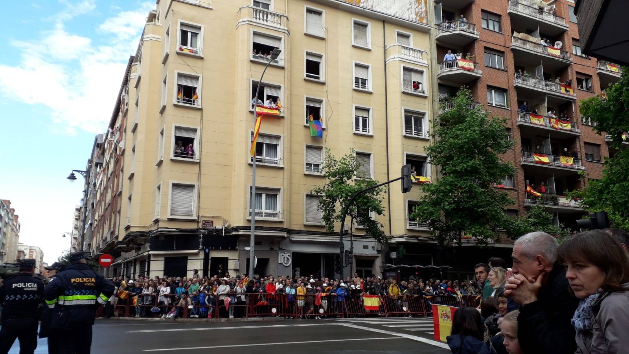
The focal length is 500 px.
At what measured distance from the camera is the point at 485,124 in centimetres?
2738

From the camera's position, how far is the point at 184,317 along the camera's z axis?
18906mm

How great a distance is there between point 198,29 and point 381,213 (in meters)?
14.1

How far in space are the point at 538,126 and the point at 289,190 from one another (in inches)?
730

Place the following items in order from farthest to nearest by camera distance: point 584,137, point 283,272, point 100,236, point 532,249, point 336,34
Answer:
1. point 100,236
2. point 584,137
3. point 336,34
4. point 283,272
5. point 532,249

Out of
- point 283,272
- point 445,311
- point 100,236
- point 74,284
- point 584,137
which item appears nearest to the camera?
point 74,284

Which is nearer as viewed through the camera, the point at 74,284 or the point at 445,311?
the point at 74,284

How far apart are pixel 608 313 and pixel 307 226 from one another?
83.3 feet

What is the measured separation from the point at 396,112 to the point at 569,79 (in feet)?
51.8

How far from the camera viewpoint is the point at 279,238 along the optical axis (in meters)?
26.1

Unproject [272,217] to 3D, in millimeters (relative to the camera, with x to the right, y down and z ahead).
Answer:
(-2203, 2121, 26344)

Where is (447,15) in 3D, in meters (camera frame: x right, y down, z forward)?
(9.50, -11.46, 35.62)

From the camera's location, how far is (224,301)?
18.9 meters

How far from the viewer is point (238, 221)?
84.0 feet

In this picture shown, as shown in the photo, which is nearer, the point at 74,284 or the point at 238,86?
the point at 74,284

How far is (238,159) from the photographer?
26562mm

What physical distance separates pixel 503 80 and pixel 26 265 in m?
32.7

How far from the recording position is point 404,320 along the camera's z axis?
59.3 ft

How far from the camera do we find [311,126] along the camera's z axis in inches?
1134

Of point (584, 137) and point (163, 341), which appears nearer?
point (163, 341)

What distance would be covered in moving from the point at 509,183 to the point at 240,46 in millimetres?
19393

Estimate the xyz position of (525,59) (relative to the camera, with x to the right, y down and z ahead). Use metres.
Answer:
(15.46, -8.61, 36.62)

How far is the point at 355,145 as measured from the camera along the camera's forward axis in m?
30.1
